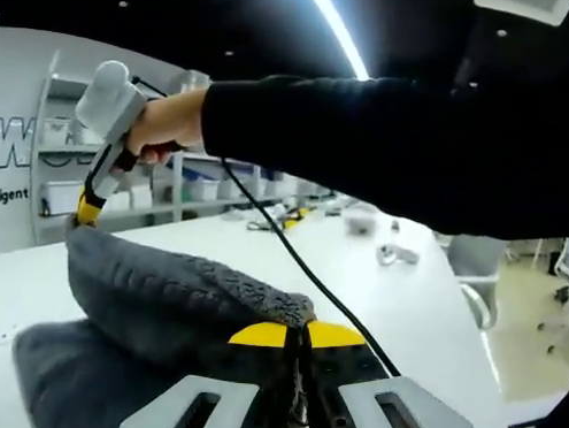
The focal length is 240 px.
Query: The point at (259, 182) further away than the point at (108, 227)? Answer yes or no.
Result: yes
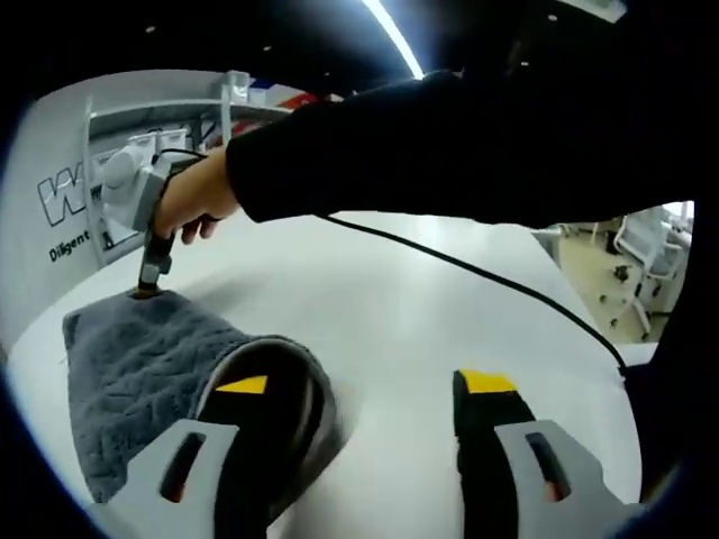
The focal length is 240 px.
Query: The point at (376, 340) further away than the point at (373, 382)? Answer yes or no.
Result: yes
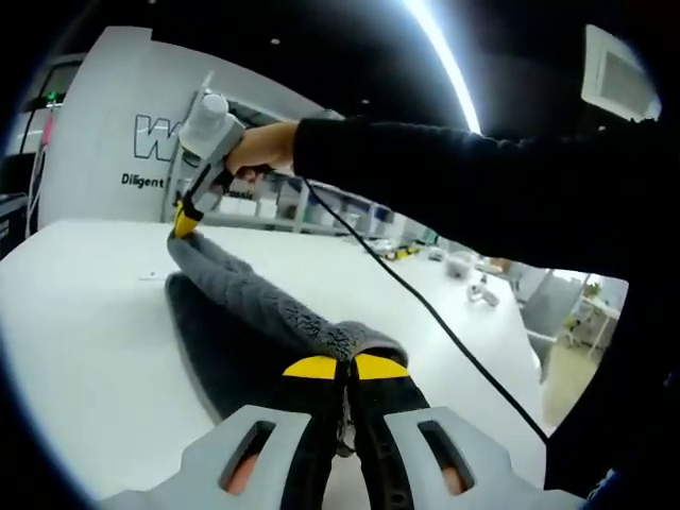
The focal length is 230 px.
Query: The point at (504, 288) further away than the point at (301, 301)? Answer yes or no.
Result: yes
